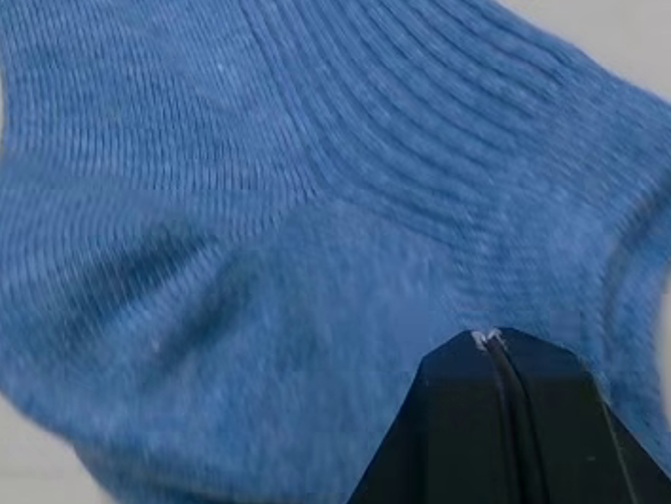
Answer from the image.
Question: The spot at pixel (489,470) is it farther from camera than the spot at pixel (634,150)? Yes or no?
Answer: no

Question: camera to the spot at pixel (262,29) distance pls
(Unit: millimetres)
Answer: 132

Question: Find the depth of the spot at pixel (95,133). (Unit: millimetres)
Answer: 121

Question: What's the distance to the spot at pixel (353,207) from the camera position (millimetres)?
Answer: 112

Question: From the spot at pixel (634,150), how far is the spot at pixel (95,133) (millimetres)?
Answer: 81

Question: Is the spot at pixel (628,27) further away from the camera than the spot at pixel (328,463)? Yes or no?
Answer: yes

